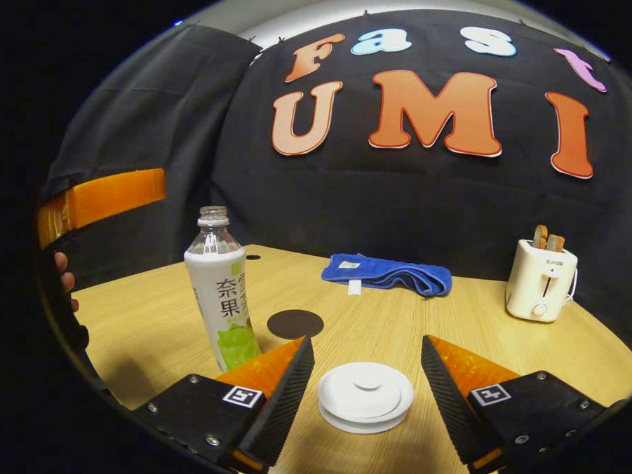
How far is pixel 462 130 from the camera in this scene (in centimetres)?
39.6

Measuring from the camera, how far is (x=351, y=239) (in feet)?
2.061

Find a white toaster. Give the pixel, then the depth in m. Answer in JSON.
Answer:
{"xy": [540, 279], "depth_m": 0.214}

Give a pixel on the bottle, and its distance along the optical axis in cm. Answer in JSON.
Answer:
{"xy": [221, 293], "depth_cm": 16.9}

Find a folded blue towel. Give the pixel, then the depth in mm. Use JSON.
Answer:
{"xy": [387, 273], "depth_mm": 464}

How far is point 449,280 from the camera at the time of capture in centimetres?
43.8

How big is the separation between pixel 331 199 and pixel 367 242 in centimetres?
17.7

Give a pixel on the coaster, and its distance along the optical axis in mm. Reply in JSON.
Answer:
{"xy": [294, 324], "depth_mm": 325}

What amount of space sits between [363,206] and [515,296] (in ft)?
1.470

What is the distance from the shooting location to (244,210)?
865 mm

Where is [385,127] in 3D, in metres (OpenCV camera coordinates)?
(0.170, -0.337, 0.514)

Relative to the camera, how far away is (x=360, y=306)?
1.260 feet

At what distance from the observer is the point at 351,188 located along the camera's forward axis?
60.0 centimetres

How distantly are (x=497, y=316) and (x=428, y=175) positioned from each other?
398mm

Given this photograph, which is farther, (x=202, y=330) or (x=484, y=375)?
(x=202, y=330)

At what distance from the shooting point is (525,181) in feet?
1.084

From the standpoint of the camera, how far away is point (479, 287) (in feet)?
1.332

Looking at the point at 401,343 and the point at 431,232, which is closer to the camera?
the point at 401,343

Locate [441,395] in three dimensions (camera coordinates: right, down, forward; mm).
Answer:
(58, 94, 73)

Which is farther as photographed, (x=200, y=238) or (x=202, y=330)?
(x=202, y=330)

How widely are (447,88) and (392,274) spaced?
1.902 feet

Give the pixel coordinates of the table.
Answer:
(145, 321)
